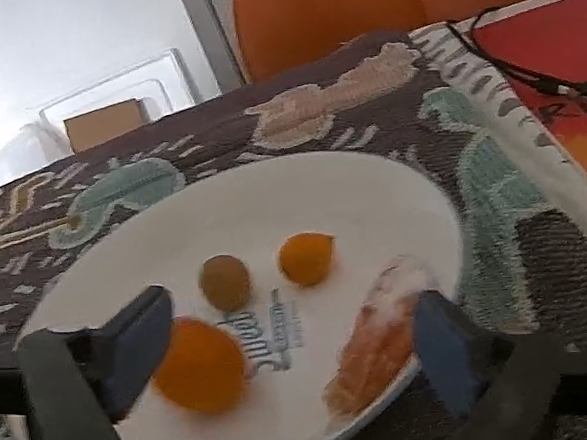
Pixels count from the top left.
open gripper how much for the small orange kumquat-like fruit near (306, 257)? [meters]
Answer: The small orange kumquat-like fruit near (306, 257): about 0.03 m.
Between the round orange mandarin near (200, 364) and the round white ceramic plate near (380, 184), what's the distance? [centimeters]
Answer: The distance is about 12 cm.
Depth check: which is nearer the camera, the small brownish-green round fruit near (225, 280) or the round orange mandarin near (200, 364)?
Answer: That's the round orange mandarin.
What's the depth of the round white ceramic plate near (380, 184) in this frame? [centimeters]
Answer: The round white ceramic plate near (380, 184) sits about 29 cm away.
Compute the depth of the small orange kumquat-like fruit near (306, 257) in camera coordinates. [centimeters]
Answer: The depth is 28 cm.
